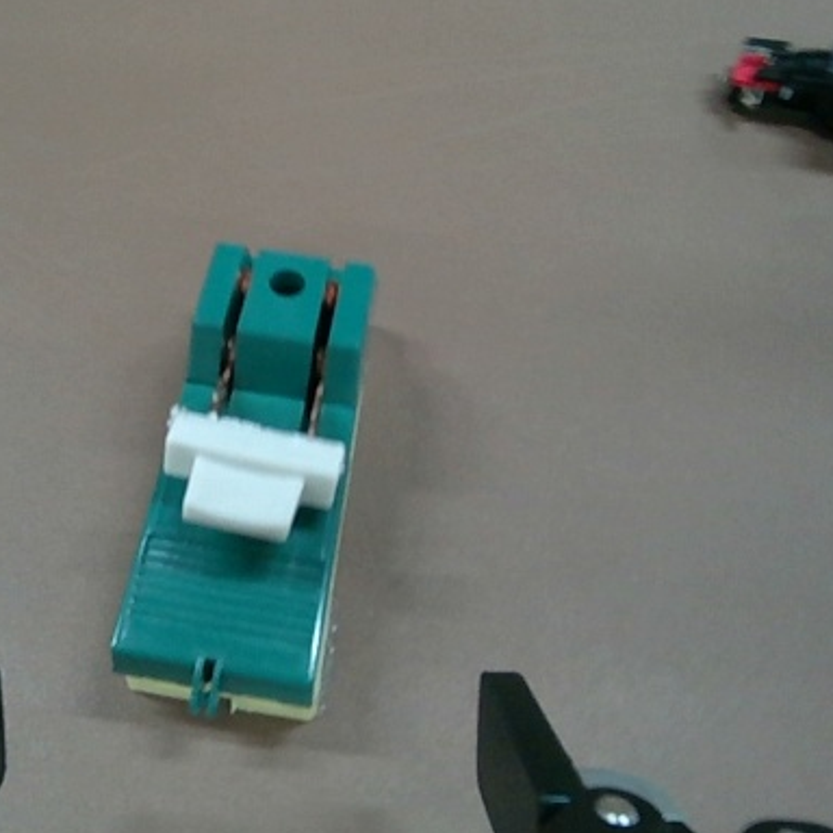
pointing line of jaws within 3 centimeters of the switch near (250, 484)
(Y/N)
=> N
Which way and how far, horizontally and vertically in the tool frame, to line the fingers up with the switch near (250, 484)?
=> right 0.1 centimeters, then up 4.4 centimeters
